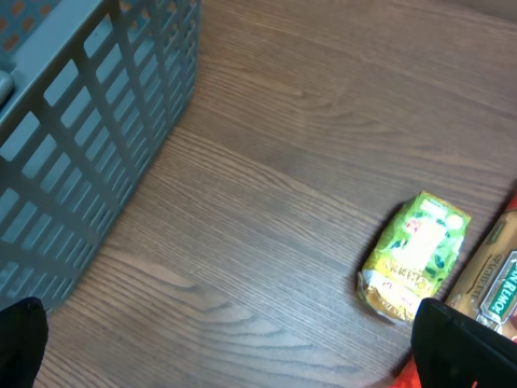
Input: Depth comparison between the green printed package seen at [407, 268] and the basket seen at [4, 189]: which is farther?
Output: the green printed package
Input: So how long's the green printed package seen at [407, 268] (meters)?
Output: roughly 0.136 m
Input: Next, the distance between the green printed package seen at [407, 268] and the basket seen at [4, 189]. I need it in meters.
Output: roughly 0.350 m
